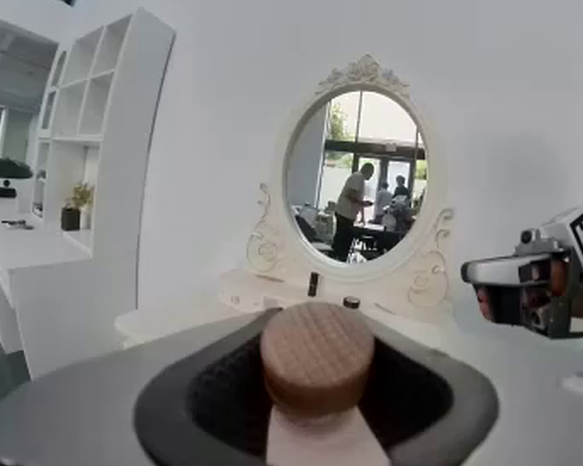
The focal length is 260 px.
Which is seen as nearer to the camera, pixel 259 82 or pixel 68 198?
pixel 259 82

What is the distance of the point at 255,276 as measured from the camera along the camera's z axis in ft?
2.86

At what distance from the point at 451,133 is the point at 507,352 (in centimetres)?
68.1

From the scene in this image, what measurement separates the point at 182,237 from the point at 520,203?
48.01 inches

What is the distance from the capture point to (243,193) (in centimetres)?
92.7

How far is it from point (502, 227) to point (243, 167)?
866mm

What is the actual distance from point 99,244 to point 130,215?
0.640ft

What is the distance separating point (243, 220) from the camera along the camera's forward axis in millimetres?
938

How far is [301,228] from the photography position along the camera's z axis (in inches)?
33.06

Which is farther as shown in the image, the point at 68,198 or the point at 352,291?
the point at 68,198

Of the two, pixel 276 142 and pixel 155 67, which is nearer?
pixel 276 142

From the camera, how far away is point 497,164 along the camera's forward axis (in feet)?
1.92

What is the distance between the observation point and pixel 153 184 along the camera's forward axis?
3.661ft

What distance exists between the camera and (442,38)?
1.903 ft

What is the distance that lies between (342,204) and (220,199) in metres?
0.47

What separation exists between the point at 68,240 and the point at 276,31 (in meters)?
1.37

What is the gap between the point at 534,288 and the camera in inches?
9.35

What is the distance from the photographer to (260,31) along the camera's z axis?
2.715 ft

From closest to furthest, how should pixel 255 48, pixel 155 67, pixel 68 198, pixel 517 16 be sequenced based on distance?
pixel 517 16, pixel 255 48, pixel 155 67, pixel 68 198

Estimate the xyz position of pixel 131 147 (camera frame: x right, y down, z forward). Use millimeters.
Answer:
(-735, -367, 1024)

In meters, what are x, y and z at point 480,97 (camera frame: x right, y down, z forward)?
(0.556, -0.376, 0.573)

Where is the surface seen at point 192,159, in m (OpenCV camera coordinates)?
(-0.417, -0.300, 1.009)

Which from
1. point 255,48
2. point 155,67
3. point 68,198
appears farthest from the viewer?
point 68,198
